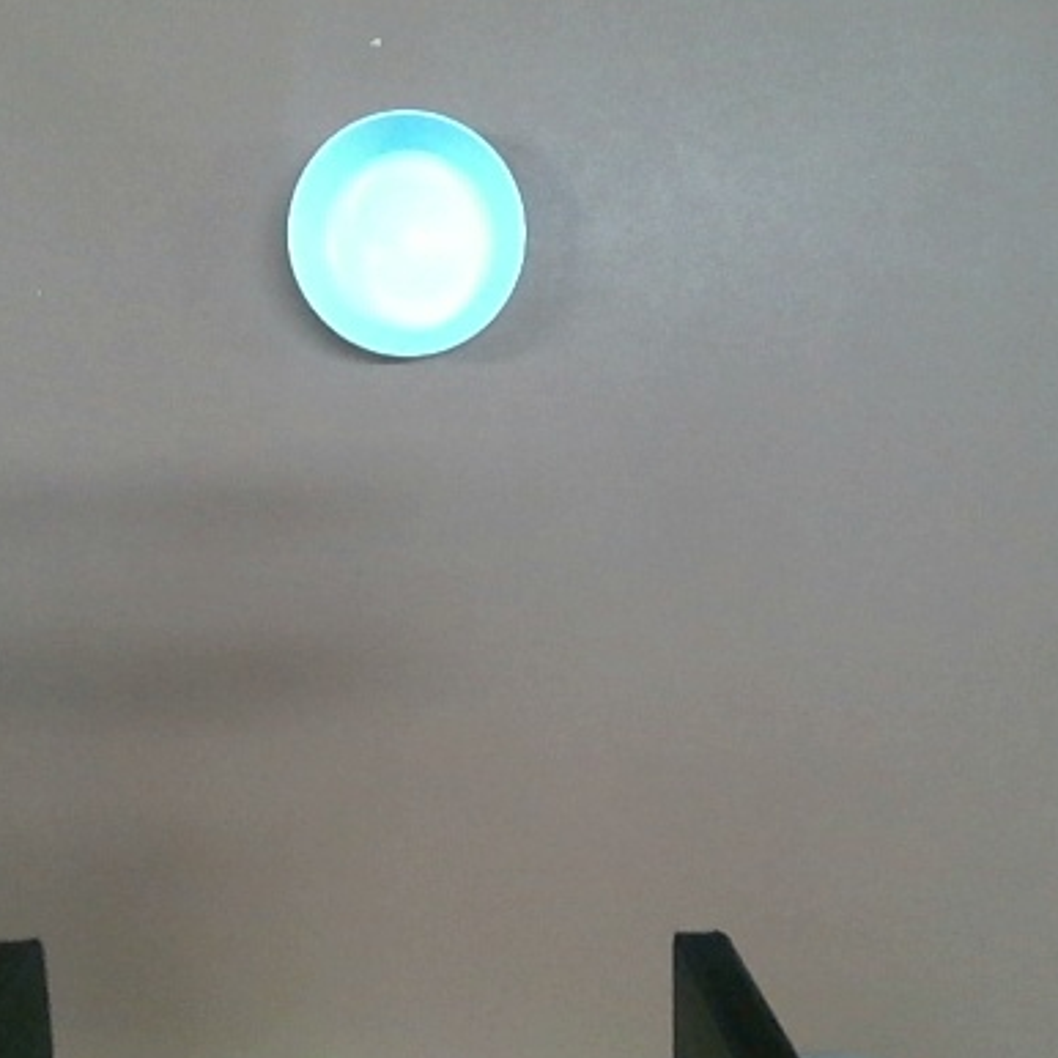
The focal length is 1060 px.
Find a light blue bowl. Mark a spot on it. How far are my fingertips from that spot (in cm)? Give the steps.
Where the fingertips would meet: pixel (361, 952), depth ~ 16.4 cm
Light blue bowl: pixel (404, 231), depth ~ 57.2 cm
Forward = object depth - fingertip depth = 57.2 - 16.4 = 40.8 cm
Right of the fingertips ~ -0.4 cm
Down from the fingertips ~ -24.0 cm
Straight-line distance = sqrt(forward**2 + right**2 + down**2) = sqrt(40.8**2 + (-0.4)**2 + (-24.0)**2) = 47.3 cm
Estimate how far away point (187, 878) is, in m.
0.655
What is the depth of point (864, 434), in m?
0.593
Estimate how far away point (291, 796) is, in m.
0.643
